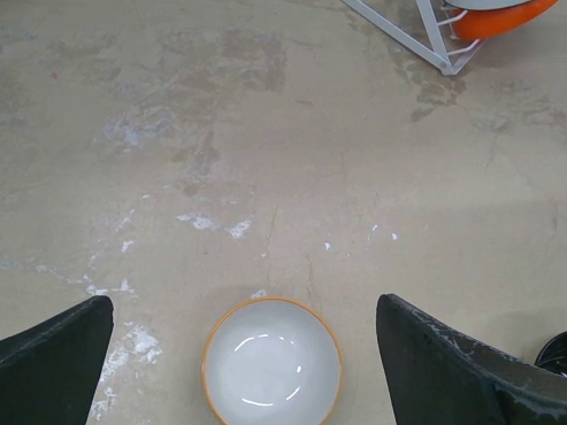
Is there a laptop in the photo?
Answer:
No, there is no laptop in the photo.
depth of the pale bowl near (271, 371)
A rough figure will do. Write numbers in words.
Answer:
thirty-eight centimetres
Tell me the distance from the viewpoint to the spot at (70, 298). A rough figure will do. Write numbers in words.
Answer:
thirty-nine centimetres
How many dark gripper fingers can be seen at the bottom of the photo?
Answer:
Two fingers
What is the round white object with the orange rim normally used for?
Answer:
It is normally used for holding or serving food.
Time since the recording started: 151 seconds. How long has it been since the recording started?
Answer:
151 seconds
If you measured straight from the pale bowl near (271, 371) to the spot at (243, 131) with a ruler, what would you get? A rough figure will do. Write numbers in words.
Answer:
twenty-four centimetres
